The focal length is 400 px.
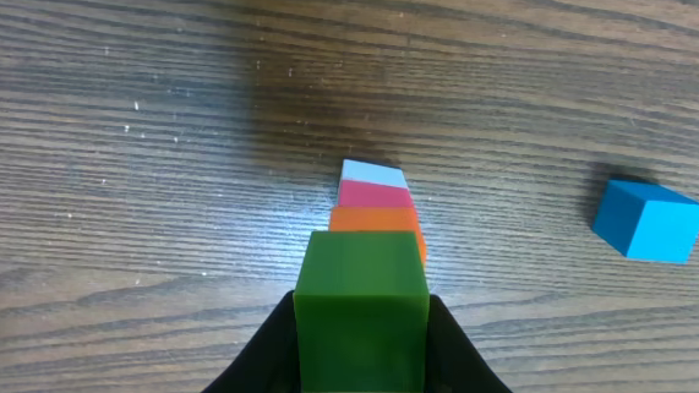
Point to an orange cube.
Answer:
[378,224]

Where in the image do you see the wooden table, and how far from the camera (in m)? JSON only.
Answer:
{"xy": [119, 153], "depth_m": 0.175}

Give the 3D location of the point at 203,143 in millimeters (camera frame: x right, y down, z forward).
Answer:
(-62, -23, 173)

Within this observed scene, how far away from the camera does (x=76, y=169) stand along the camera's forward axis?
0.178 m

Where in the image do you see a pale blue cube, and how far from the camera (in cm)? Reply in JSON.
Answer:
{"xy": [372, 173], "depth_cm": 16.3}

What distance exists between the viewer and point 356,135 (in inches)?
6.74

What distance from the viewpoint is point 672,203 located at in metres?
0.152

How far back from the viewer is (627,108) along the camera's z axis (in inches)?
6.51

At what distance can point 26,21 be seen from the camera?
0.521ft

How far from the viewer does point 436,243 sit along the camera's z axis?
187 mm

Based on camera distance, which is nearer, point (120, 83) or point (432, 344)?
point (432, 344)

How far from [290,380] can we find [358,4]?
13.5 cm

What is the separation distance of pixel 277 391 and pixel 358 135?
11.8 cm

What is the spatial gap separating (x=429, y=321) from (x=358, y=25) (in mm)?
121

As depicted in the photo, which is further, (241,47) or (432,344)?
(241,47)

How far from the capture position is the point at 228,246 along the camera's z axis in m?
0.189

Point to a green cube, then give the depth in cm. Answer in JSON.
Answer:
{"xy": [362, 310], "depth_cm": 7.8}

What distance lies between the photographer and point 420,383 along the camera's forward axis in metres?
0.082

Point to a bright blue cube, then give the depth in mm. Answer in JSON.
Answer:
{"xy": [649, 219], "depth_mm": 154}

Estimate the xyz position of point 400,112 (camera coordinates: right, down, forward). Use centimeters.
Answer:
(2.2, -3.6, 16.8)

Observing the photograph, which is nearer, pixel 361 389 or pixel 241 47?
pixel 361 389

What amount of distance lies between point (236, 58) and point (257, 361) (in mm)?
130
